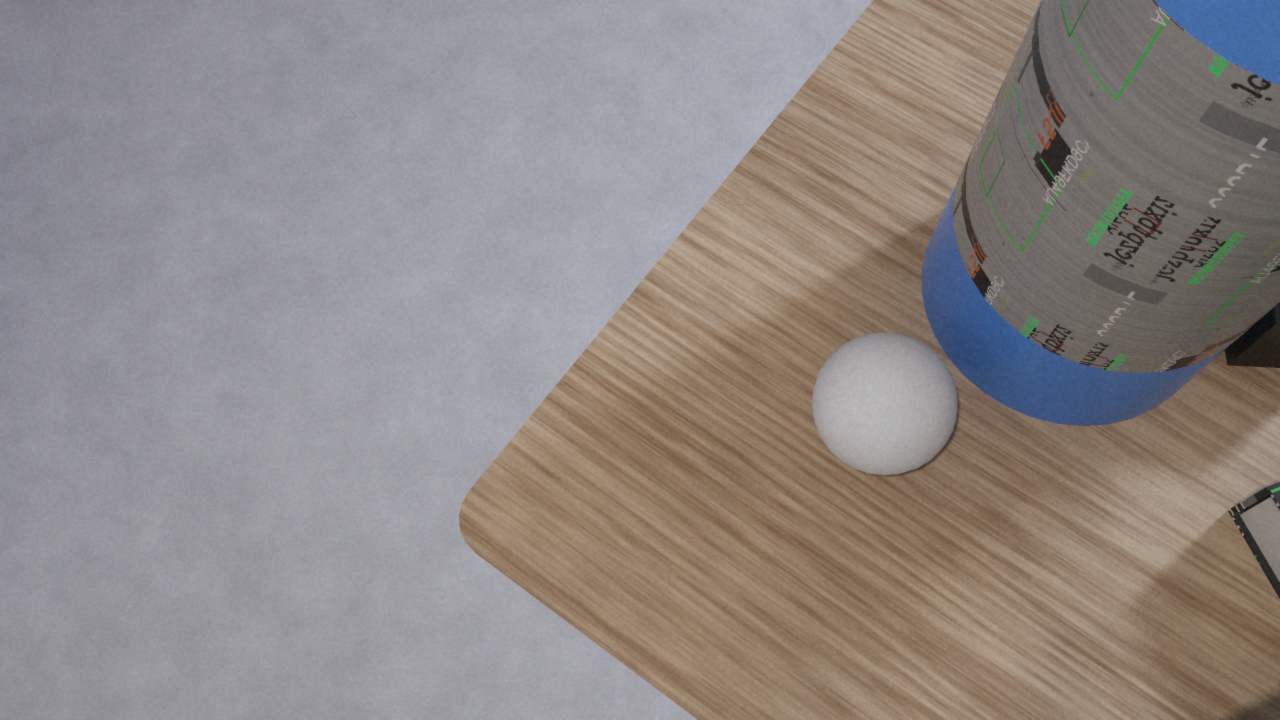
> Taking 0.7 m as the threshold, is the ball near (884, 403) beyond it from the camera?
Nope.
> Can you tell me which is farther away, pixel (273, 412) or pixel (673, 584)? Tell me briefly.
Pixel (273, 412), by depth.
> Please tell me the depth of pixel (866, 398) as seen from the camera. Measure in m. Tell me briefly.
Somewhere near 0.302 m.
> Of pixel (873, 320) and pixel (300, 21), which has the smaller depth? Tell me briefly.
It looks like pixel (873, 320) is nearer.
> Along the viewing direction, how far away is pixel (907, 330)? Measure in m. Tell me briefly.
Depth: 0.352 m.
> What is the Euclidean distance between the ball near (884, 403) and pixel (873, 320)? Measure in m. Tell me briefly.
It's about 0.058 m.
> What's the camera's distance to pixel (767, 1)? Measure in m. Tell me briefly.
The depth is 1.516 m.
